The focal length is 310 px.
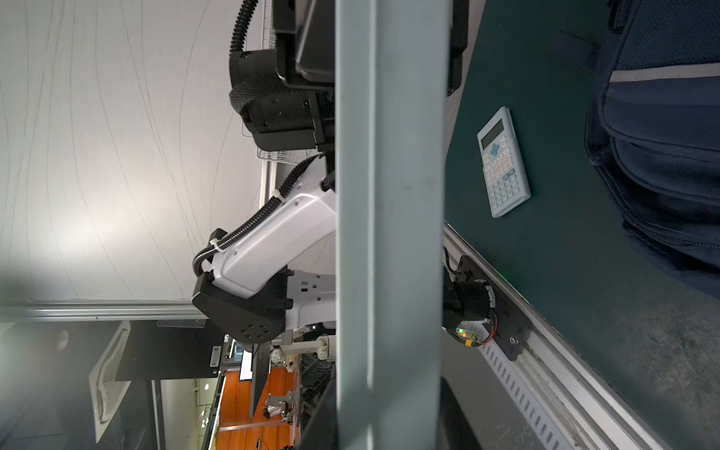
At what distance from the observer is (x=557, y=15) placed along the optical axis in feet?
1.406

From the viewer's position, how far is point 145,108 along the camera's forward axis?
0.608 m

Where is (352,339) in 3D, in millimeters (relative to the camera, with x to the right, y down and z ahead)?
(-1, 25, 72)

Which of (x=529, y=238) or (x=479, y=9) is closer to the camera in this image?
(x=529, y=238)

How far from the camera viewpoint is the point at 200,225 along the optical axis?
27.80 inches

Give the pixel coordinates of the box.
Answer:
(389,194)

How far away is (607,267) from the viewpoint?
332 millimetres

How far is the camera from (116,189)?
66.3cm

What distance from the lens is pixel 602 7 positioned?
36.1 cm

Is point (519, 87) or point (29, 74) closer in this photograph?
point (519, 87)

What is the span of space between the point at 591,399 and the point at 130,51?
33.72 inches

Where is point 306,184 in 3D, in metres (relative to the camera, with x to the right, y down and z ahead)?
(-0.052, -0.039, 0.314)

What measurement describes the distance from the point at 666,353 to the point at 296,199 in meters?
0.386

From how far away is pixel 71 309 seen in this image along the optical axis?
29.84 inches

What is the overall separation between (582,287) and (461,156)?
359 mm

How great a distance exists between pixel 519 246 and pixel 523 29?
13.49 inches

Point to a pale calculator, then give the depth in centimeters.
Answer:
[503,166], 49.5 centimeters

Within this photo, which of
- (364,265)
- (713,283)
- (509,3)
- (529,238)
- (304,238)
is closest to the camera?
(364,265)

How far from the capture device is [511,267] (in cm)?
47.9
